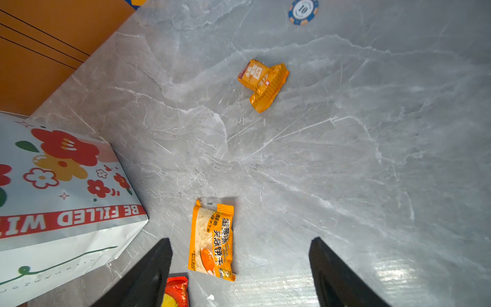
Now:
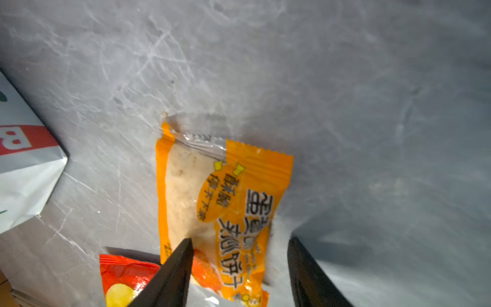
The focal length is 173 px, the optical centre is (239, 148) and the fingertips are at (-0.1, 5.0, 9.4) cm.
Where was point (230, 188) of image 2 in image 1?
[217, 218]
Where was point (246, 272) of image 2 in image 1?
[223, 256]
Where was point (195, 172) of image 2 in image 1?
[207, 215]
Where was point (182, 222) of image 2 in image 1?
[201, 236]
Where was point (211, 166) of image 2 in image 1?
[212, 213]
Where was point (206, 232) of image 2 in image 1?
[209, 237]
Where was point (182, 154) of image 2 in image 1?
[203, 210]
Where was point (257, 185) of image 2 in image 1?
[225, 216]
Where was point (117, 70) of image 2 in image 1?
[182, 182]
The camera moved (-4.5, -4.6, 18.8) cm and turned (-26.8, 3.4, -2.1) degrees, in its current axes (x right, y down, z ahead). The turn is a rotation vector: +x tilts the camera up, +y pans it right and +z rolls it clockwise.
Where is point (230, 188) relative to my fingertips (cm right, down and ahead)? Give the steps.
Match in image 1: (217, 218)
Lens distortion: small, but non-square pixels can throw off triangulation
Depth by eye ≈ 7.9 cm
Right of the camera = (x − centre x) × depth / focal length = (230 − 239) × 7.9 / 173 = -0.4 cm
Down from the camera = (y − centre y) × depth / focal length = (188 − 148) × 7.9 / 173 = 1.8 cm
Offset = (right, down, depth) − fingertips = (-0.4, 1.8, 7.9) − (-0.1, 5.0, 9.4) = (-0.3, -3.2, -1.5) cm
Between the fingers? no
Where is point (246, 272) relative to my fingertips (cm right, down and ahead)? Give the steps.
Match in image 1: (223, 256)
Lens distortion: small
With the camera's turn undone = (223, 256) rotated by (26.8, -3.4, 2.1) degrees = (214, 163)
Shift in y = 163 − 272 = -109 px
Pixels from centre = 163 − 148 = 15 px
Depth = (focal length × move down − pixels from centre × move ahead) / shift = (173 × (-4.6) − 15 × 18.8) / (-109) = (-795.8 − 282) / (-109) = -1077.8 / (-109) = 9.9 cm
Right of the camera ≈ 0.4 cm
Down from the camera ≈ 6.7 cm
Offset = (right, down, depth) − fingertips = (0.4, 6.7, 9.9) − (-0.1, 5.0, 9.4) = (0.5, 1.7, 0.5) cm
Between the fingers? maybe
